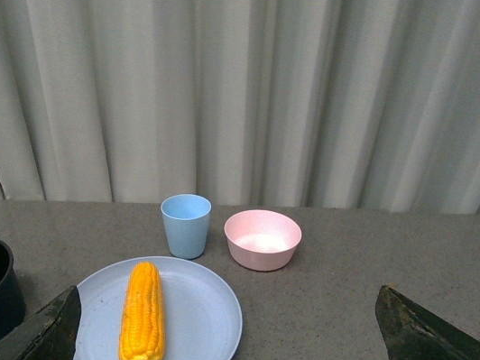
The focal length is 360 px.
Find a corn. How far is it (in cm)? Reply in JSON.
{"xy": [142, 338], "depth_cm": 37.6}
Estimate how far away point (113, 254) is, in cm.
58.6
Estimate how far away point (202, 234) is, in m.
0.55
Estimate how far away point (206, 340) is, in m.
0.43
